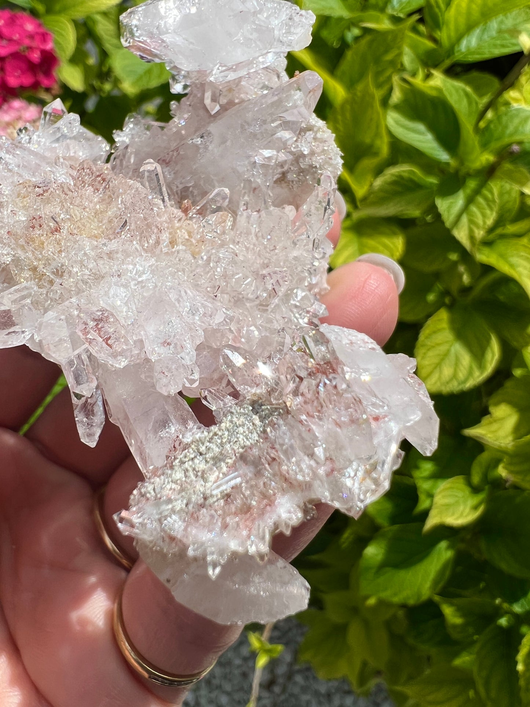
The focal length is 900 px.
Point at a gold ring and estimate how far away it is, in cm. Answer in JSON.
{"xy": [145, 663], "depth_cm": 18.0}
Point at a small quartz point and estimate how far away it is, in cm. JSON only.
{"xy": [89, 416], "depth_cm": 17.2}
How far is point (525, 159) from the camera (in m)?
0.197
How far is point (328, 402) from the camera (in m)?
0.162
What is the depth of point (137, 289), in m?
0.167
